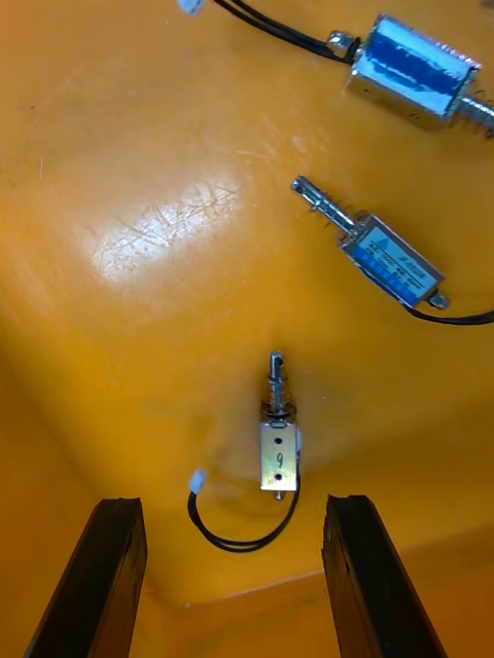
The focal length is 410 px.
From where the picture was taken, pixel x=371, y=135 is about 125 mm away.
Checking pixel x=464, y=402 against pixel x=388, y=92, the one with less depth is pixel x=388, y=92.
Looking through the camera, pixel x=328, y=239 is about 135 mm away.
Between pixel x=129, y=186 and pixel x=319, y=622, the one that lies farther from the camera is pixel x=319, y=622.
Pixel x=101, y=267 has a depth from the camera of 149 mm.
